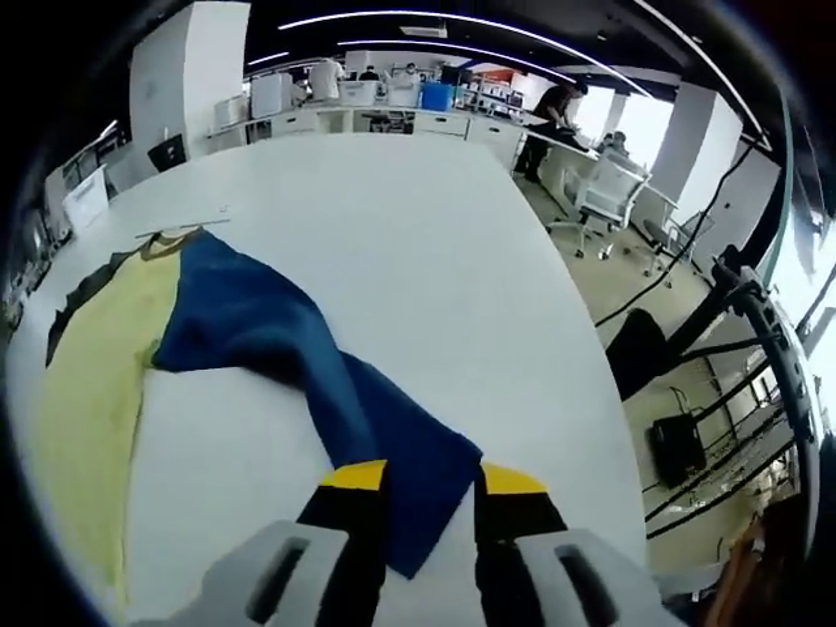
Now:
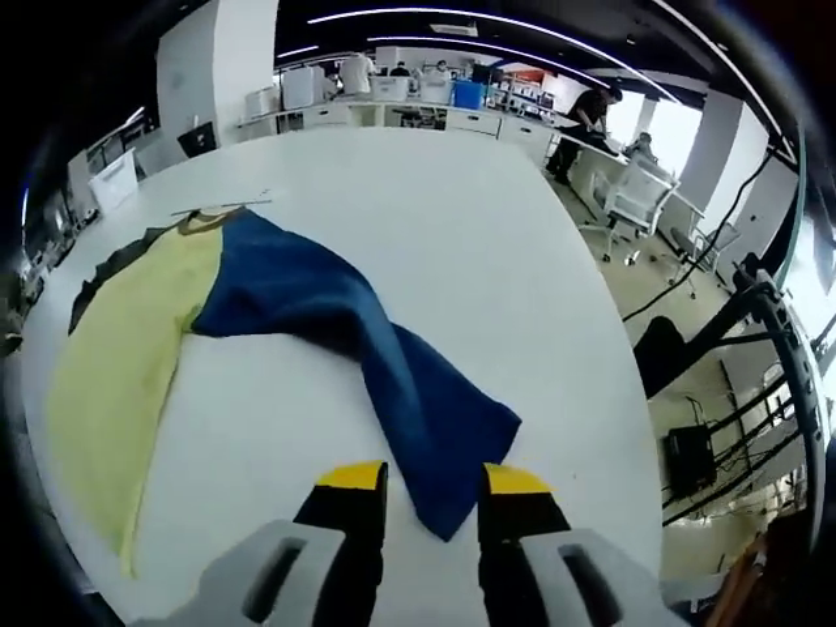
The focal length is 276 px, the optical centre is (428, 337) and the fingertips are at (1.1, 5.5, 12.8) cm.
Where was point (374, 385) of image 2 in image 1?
[321, 421]
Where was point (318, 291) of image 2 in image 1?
[266, 321]
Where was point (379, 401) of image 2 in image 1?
[327, 437]
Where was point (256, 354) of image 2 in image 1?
[214, 389]
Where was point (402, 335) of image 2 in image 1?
[352, 364]
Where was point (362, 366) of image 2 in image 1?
[308, 401]
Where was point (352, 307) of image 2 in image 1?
[298, 337]
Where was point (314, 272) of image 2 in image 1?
[263, 299]
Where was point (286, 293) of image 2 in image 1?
[237, 323]
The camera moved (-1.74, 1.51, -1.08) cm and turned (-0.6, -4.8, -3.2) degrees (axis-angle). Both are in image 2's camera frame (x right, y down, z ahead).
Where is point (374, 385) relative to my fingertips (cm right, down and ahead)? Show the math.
Same point in image 1: (321, 421)
Lens distortion: too large to triangulate
Depth ≈ 16.5 cm
Right of the camera ≈ -3.4 cm
Down from the camera ≈ 3.0 cm
Offset = (right, down, depth) - fingertips = (-3.4, 3.0, 16.5) - (1.1, 5.5, 12.8) = (-4.5, -2.5, 3.7) cm
Would closing now pinch that exact spot? no
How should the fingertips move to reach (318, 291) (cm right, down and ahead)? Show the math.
Same point in image 1: (266, 321)
Lens distortion: too large to triangulate
Depth ≈ 20.2 cm
Right of the camera ≈ -8.7 cm
Down from the camera ≈ -3.6 cm
Offset = (right, down, depth) - fingertips = (-8.7, -3.6, 20.2) - (1.1, 5.5, 12.8) = (-9.8, -9.1, 7.4) cm
Would closing now pinch that exact spot? no
